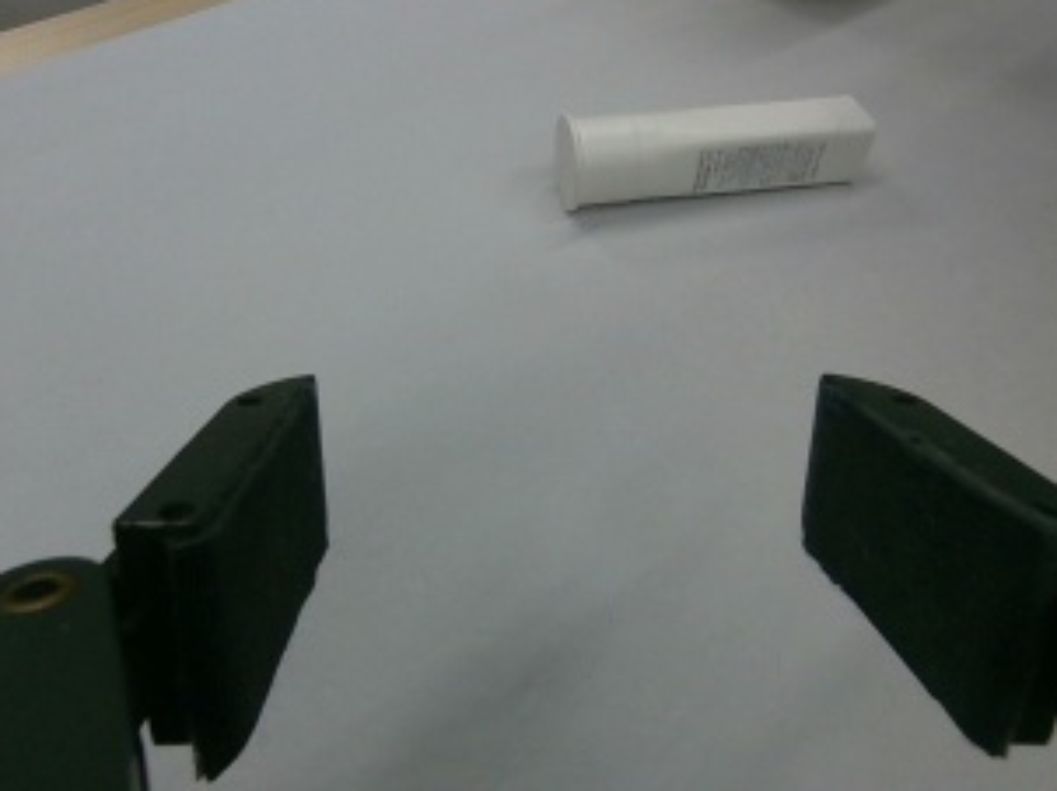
I need the width of the white tube at (775, 145).
A: 2 cm
B: 5 cm
Answer:
A
Looking at this photo, what's the depth of the white tube at (775, 145)?
A: 6 cm
B: 21 cm
C: 11 cm
D: 3 cm
Answer:
B
How long is the white tube at (775, 145), as best you can tell?
A: 9 cm
B: 6 cm
C: 3 cm
D: 4 cm
Answer:
A
